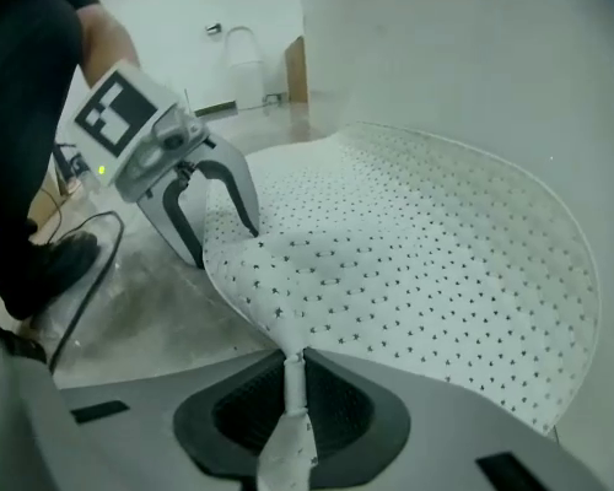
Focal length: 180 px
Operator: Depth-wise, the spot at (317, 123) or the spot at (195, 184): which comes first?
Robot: the spot at (195, 184)
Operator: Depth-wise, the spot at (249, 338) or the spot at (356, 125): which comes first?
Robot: the spot at (249, 338)
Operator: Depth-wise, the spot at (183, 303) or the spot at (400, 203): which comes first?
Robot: the spot at (183, 303)
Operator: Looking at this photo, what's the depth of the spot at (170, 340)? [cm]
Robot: 13.9 centimetres
